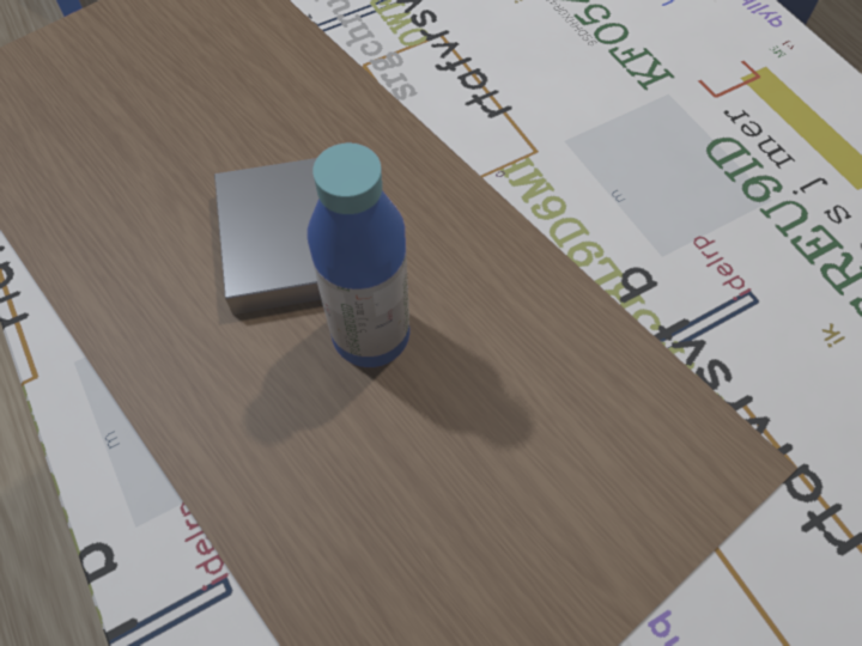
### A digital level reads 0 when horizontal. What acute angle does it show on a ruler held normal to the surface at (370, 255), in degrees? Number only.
20

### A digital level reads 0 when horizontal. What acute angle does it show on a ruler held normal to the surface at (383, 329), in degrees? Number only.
0

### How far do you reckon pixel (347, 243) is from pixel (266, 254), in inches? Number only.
5.3

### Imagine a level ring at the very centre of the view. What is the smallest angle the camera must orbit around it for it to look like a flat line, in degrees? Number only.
62

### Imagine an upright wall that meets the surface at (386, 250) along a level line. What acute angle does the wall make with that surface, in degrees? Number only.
20

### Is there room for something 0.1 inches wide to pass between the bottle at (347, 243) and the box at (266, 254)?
Yes.

